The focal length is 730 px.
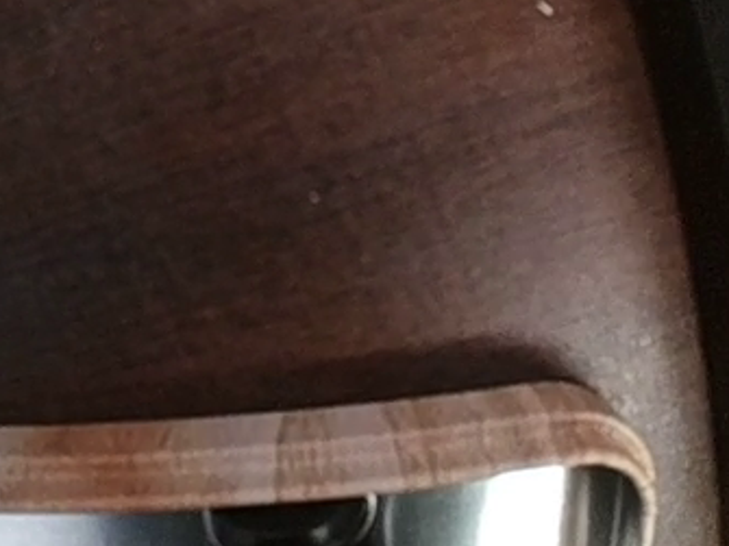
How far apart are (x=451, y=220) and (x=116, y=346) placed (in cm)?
4.4

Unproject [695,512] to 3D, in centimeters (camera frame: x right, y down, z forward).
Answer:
(5.1, 3.7, 10.1)

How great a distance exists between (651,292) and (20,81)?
0.08 m

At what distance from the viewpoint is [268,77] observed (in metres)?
0.08

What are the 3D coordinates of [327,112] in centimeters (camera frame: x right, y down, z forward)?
(-0.4, -1.8, 8.2)

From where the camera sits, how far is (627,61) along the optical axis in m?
0.08

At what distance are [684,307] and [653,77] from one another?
3.1cm

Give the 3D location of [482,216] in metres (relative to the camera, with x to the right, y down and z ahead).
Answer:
(0.014, -0.007, 0.087)

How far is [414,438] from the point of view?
83 millimetres

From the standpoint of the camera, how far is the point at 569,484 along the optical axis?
0.10 metres

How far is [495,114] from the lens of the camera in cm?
8.4

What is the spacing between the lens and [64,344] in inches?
3.40

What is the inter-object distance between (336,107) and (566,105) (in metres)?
0.03

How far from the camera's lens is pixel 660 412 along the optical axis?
0.10 meters

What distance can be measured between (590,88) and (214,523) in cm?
7.0

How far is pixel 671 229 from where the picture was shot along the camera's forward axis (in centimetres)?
8.9

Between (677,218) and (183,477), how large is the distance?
0.223 ft

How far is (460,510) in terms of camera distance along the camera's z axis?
3.74 inches
